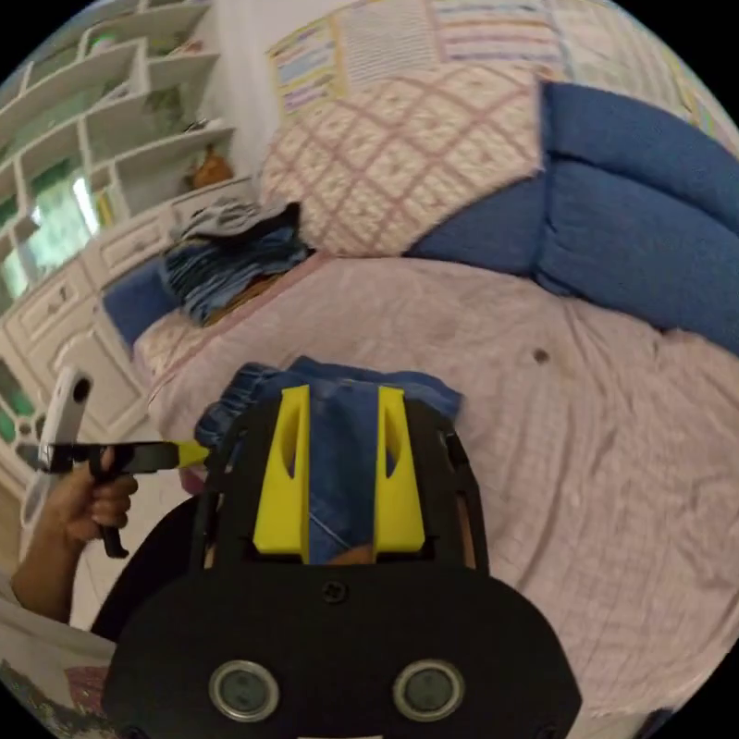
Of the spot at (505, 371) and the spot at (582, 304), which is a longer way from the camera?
spot at (582, 304)
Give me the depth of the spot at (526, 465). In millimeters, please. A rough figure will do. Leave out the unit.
374
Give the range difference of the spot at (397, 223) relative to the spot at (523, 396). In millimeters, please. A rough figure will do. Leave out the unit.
494
